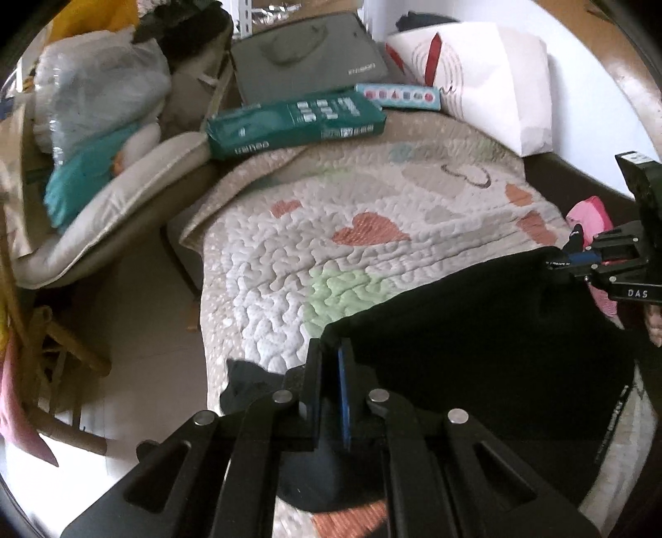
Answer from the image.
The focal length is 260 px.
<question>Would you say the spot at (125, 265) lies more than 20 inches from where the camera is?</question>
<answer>Yes</answer>
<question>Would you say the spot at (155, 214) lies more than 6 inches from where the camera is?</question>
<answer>Yes</answer>
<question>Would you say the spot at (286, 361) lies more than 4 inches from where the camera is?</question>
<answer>Yes</answer>
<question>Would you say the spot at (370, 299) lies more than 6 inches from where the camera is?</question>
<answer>Yes</answer>
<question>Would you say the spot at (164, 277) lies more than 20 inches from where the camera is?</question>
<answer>Yes</answer>
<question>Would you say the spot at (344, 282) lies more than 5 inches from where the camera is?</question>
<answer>Yes</answer>
